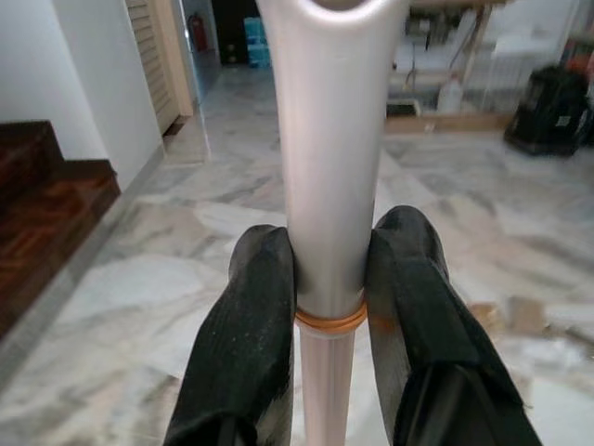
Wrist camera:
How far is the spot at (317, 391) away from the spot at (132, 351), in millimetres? It's about 1022 mm.
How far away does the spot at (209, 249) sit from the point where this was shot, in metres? I'd say 1.352 m.
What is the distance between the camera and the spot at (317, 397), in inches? It's 5.2 in away.
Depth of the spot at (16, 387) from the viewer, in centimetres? Maybe 92.9 cm.
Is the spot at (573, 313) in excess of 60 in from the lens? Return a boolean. False
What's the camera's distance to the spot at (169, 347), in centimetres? Maybe 101.1 cm.
